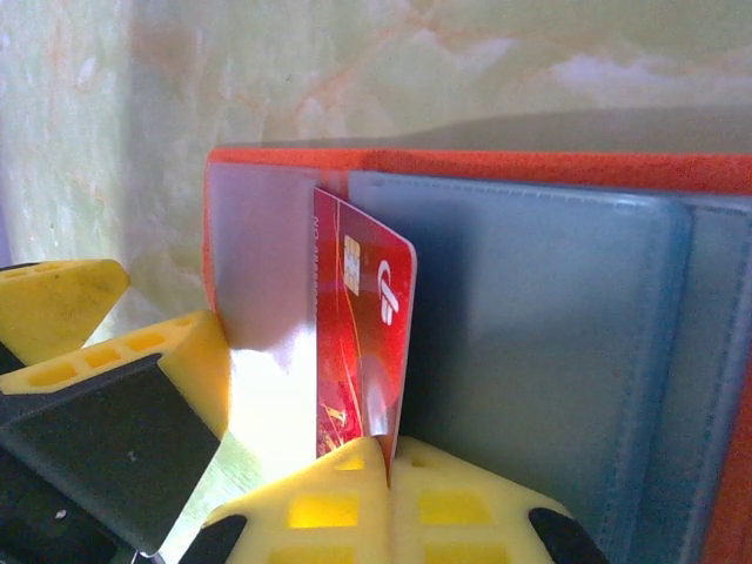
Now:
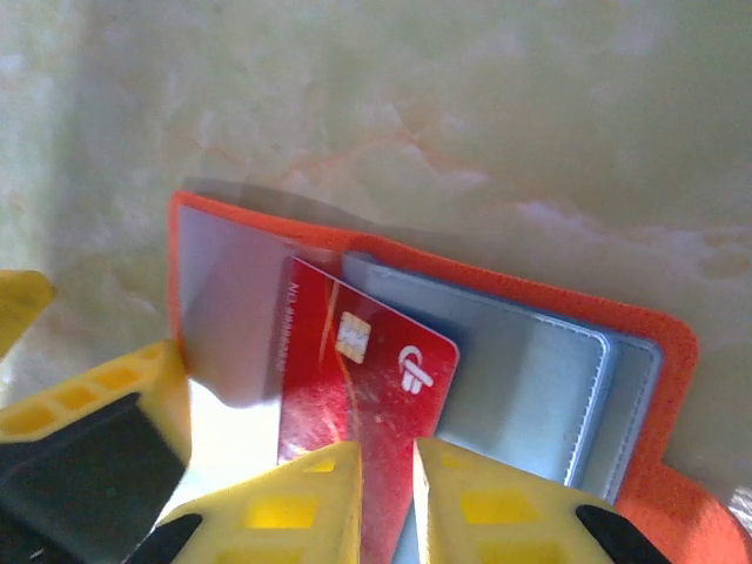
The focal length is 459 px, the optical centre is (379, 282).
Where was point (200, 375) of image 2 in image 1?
[239, 342]
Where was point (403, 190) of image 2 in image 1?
[417, 89]
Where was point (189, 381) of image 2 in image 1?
[230, 352]
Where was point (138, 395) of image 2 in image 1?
[160, 355]
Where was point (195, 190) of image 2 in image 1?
[224, 147]
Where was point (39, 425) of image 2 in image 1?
[58, 380]
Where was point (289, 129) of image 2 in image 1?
[300, 53]
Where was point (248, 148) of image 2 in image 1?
[265, 87]
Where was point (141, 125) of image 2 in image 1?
[179, 92]
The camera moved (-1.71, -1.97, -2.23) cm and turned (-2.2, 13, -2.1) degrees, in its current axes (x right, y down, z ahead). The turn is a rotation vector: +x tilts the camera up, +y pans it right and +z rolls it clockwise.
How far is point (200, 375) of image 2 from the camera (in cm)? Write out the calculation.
Same point in image 1: (239, 342)
Lens distortion: small
Without the rotation = (239, 342) rotated by (2.2, -13, 2.1) degrees = (113, 322)
Shift in x = 113 - 200 = -87 px
Pixels from centre = 113 - 379 = -266 px
Depth = (focal length × move right - pixels from centre × move ahead) / shift = (459 × (-1.71) - (-266) × (-2.23)) / (-87) = (-784.89 - 593.18) / (-87) = -1378.07 / (-87) = 15.8 cm
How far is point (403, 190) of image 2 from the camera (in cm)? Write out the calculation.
Same point in image 1: (417, 89)
Lens distortion: small
Without the rotation = (417, 89) rotated by (2.2, -13, 2.1) degrees = (320, 66)
Shift in y = 66 - 190 = -124 px
Pixels from centre = 66 - 282 = -216 px
Depth = (focal length × move down - pixels from centre × move ahead) / shift = (459 × (-1.97) - (-216) × (-2.23)) / (-124) = (-904.23 - 481.68) / (-124) = -1385.91 / (-124) = 11.2 cm
